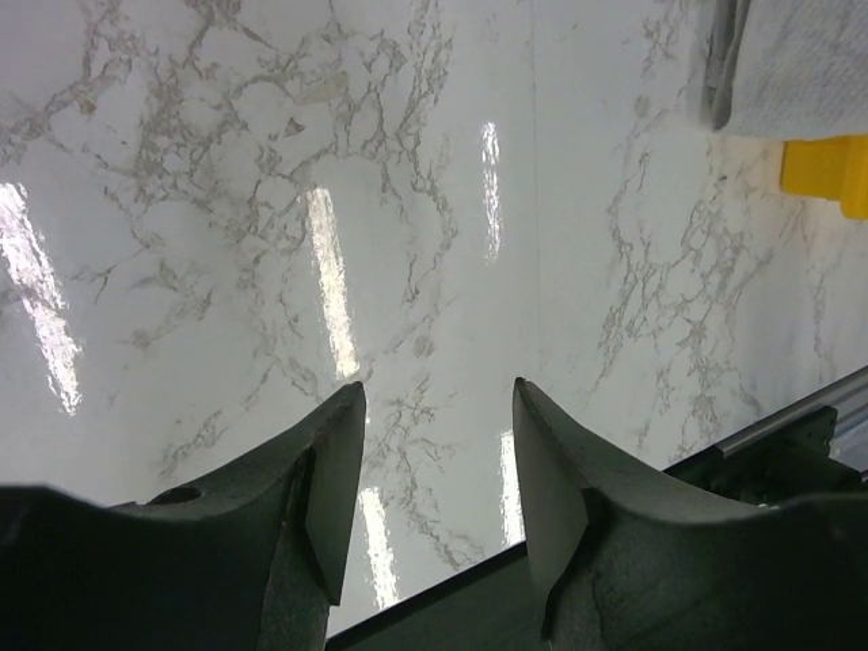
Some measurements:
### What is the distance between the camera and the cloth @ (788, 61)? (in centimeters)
The distance from the camera to the cloth @ (788, 61) is 31.3 cm.

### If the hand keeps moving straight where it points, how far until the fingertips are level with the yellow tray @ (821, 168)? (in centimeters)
Projected onto the approach axis, the distance from the fingertips to the yellow tray @ (821, 168) comes to 23.9 cm.

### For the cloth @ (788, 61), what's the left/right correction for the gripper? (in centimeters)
The lateral move that lines the hand up with the cloth @ (788, 61) is 20.9 cm to the right.

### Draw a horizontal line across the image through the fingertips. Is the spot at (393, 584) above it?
No.

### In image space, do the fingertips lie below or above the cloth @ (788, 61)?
In the picture, the fingertips are below the cloth @ (788, 61).

